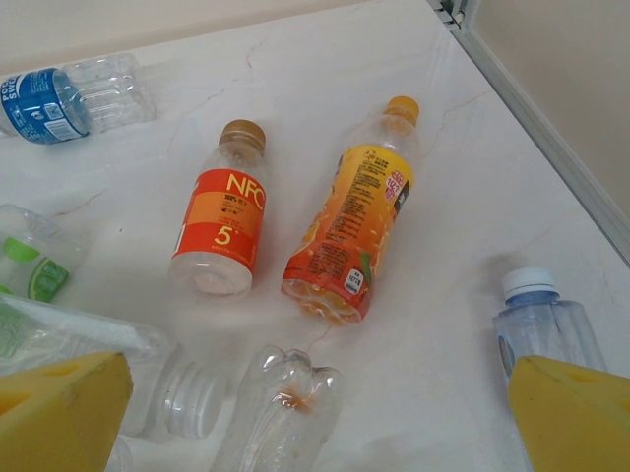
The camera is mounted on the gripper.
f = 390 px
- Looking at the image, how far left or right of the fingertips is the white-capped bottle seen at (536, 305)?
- right: 14 centimeters
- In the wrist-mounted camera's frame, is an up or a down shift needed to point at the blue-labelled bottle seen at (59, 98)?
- up
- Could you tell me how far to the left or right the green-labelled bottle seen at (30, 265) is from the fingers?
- left: 21 centimeters
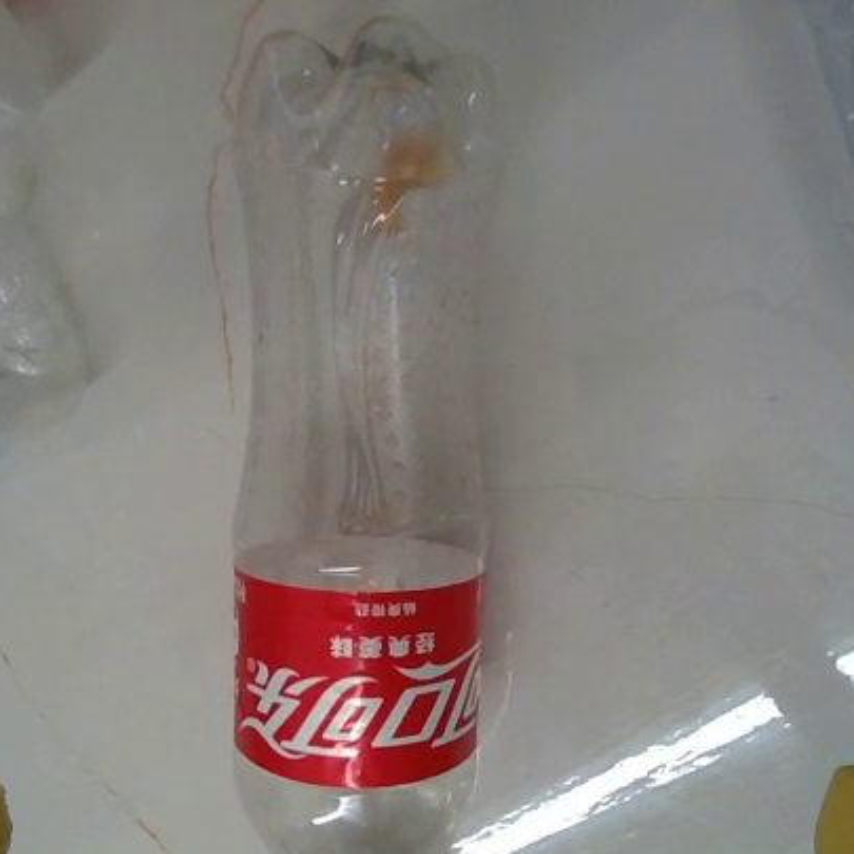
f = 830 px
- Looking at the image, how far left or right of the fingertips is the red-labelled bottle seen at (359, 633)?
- left: 1 centimeter
